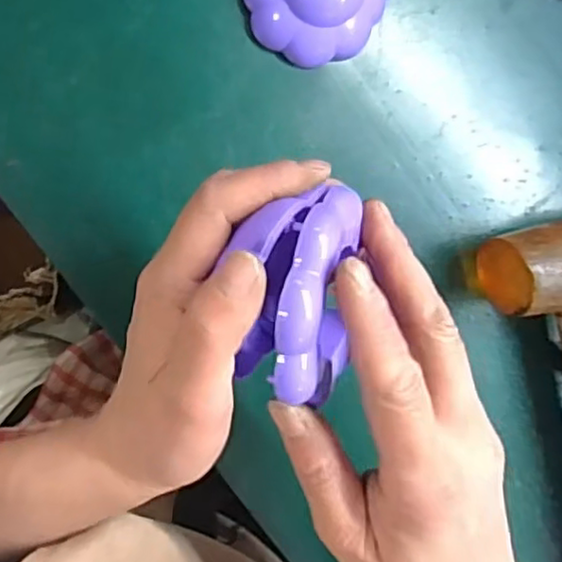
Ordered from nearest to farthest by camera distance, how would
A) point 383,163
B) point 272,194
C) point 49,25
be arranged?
1. point 272,194
2. point 49,25
3. point 383,163

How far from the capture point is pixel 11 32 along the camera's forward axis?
34.0 cm

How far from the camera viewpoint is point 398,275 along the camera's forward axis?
26.0cm

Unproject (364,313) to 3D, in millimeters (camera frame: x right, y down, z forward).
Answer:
(26, 9, 226)

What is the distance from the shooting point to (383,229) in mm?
261

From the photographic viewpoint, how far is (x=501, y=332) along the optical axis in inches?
17.27

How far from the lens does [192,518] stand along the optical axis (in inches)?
15.78

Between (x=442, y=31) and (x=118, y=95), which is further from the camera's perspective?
(x=442, y=31)

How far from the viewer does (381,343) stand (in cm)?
22.9

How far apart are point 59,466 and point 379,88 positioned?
28.3 centimetres

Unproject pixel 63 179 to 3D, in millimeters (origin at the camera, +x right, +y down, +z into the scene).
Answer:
(-132, -61, 360)

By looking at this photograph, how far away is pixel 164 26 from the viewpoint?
0.359 meters

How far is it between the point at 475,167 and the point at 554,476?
0.199 meters

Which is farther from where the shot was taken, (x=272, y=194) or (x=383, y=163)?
(x=383, y=163)

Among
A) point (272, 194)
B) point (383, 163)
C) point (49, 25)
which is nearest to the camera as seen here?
point (272, 194)

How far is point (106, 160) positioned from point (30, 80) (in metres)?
0.067

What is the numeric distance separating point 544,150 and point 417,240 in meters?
0.098

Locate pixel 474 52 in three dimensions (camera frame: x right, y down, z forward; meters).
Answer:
(0.120, -0.146, 0.407)

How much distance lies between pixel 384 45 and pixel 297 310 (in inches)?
9.52

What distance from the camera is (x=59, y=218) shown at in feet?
1.185

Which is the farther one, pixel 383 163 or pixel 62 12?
pixel 383 163

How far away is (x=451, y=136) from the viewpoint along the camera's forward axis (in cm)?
41.3

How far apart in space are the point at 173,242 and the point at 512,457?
305 mm
